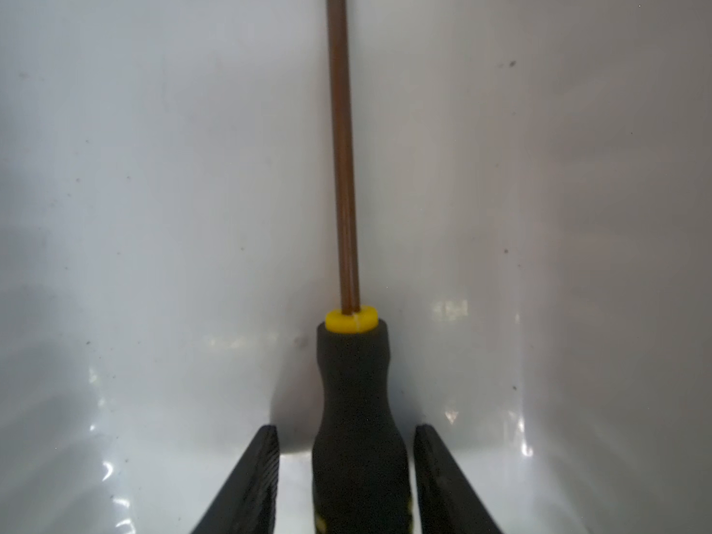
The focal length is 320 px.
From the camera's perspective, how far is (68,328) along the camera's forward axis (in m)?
0.091

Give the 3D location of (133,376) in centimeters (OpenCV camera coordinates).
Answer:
(-6.7, 3.1, 9.8)

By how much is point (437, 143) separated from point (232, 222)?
5.9cm

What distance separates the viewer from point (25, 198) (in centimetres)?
8.1

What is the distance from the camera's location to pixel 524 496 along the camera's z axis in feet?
0.351

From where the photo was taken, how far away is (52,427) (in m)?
0.089

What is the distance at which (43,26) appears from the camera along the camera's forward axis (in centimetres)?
7.6

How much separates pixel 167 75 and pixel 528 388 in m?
0.130

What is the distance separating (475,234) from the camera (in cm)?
9.1

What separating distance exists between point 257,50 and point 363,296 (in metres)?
0.066

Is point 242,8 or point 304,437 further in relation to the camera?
point 304,437

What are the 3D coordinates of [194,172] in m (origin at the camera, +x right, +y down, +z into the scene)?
(-0.043, -0.024, 0.085)

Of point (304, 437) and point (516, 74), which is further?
point (304, 437)

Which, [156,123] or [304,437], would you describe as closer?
[156,123]

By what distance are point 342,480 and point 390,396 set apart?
0.028 meters

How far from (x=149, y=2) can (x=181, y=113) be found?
0.024 m

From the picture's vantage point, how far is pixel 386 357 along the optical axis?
0.284 feet

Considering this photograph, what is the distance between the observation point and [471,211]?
0.293 ft

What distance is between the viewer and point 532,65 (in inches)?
3.16

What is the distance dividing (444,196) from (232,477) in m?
0.082

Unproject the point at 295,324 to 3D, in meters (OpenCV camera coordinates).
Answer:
(-0.018, 0.016, 0.096)
